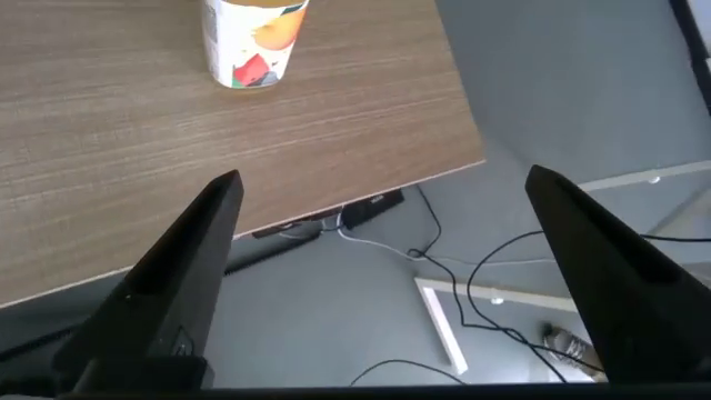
Q: what depth is the spot at pixel (354, 349) at
Measure in cm. Just the number.
A: 106.6
Q: Which one is more distant from the lens: the spot at pixel (387, 120) or the juice bottle located at (256, 39)?
A: spot at pixel (387, 120)
Q: which one is more distant the spot at pixel (93, 203) or the spot at pixel (239, 275)
A: spot at pixel (239, 275)
Q: Can you tell if the spot at pixel (651, 76) is more than 90 cm away from the camera? (yes/no)
A: Yes
